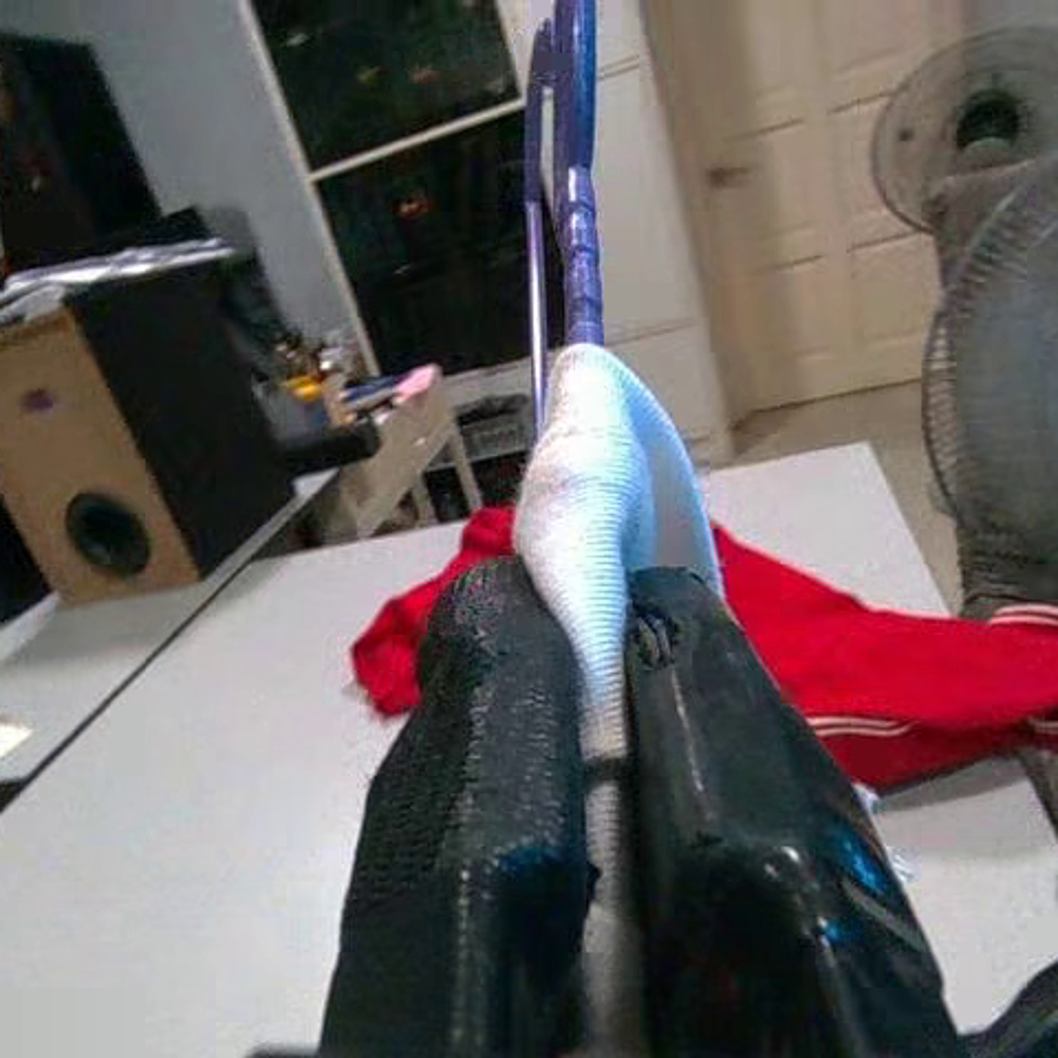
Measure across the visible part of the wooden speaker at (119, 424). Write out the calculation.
Real size ≈ 32.7 cm
Edge pixels: (66, 301), (188, 582)
Size in pixels = √((188 - 66)² + (582 - 301)²) = 306 px
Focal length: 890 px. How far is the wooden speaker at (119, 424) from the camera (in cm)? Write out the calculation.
Distance from the camera = focal length · real size / size in pixels = 890 · 32.7 / 306 = 95.1 cm
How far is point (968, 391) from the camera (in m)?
0.833
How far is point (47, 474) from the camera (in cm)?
101.0
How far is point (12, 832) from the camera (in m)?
0.663
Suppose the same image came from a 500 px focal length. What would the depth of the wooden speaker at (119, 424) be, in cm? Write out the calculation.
Distance from the camera = focal length · real size / size in pixels = 500 · 32.7 / 306 = 53.4 cm
